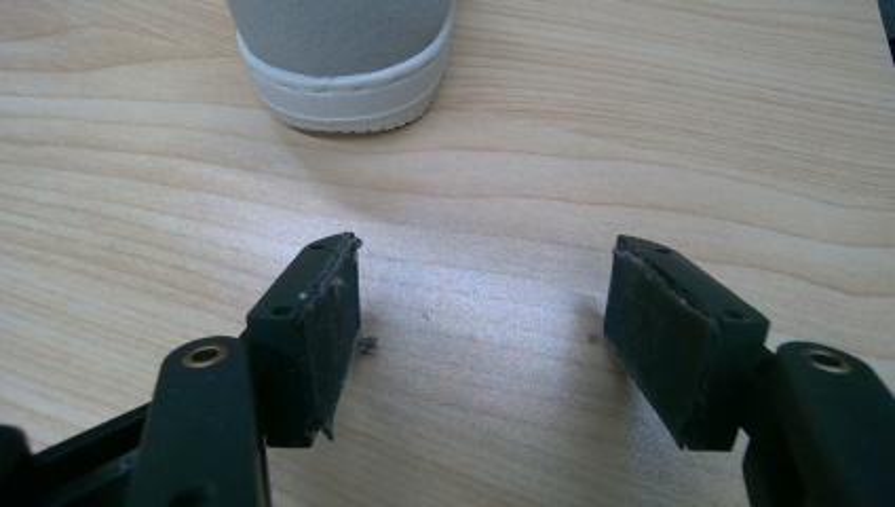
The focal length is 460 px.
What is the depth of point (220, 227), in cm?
11.9
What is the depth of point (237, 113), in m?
0.139
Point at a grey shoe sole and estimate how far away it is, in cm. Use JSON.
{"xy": [362, 102], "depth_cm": 11.9}
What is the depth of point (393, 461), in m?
0.092
